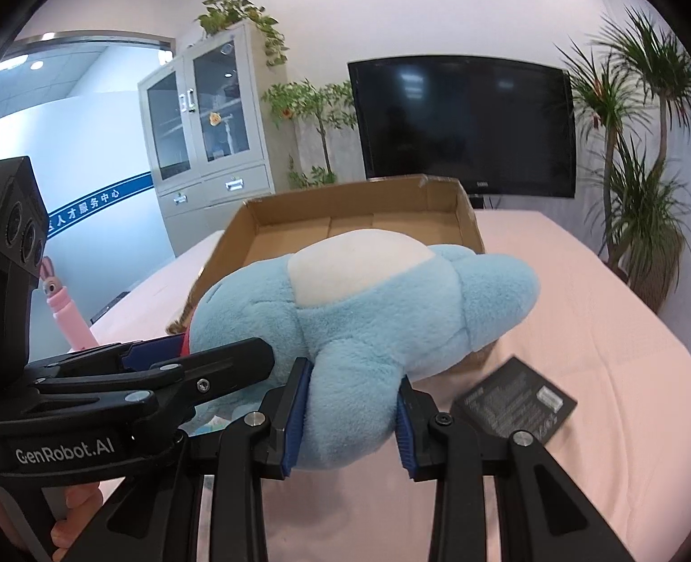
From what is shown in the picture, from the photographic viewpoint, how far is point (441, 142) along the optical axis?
3.520 feet

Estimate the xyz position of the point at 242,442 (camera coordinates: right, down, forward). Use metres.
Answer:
(-0.029, 0.045, 0.064)

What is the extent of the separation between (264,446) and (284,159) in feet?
4.72

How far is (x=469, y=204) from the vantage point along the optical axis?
0.41 meters

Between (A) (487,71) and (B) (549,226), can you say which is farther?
(A) (487,71)

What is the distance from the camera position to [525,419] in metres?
0.18

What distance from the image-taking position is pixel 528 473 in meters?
0.05

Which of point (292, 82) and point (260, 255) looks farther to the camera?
point (292, 82)

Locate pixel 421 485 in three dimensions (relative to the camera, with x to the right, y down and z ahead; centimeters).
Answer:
(7.2, 19.1, 20.1)

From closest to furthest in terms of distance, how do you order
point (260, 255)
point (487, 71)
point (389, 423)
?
point (389, 423), point (260, 255), point (487, 71)

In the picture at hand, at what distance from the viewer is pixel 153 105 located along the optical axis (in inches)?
42.80

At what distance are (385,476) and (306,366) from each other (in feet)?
0.65

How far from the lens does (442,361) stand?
0.11 metres

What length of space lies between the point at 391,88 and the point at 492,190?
653mm

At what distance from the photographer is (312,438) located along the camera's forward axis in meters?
0.09

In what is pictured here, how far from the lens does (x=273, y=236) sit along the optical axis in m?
0.57

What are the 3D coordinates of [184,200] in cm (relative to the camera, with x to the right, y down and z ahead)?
(-91.9, -46.9, 133.9)

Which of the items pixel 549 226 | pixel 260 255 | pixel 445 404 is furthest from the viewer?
pixel 549 226

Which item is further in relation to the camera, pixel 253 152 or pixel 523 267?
pixel 253 152

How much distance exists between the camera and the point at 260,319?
0.365 ft

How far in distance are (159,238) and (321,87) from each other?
1.31 meters

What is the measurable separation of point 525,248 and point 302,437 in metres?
0.72

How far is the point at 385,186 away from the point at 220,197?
1103 mm
